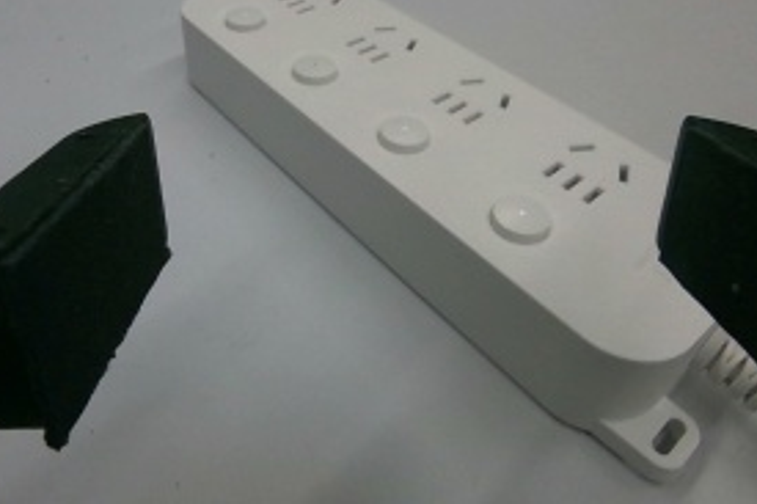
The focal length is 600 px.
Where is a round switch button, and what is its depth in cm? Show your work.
Location: (521, 221)
Edge pixels: (491, 220), (549, 220)
Span in pixels = 549 - 491 = 58 px
Actual span ~ 1.5 cm
Depth = focal length * actual span / span in pixels = 600 * 1.5 / 58 = 15.5 cm
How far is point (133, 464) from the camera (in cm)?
13.1
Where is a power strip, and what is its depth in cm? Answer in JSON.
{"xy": [496, 194], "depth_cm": 15.6}
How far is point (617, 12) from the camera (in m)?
0.304
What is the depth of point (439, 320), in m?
0.161
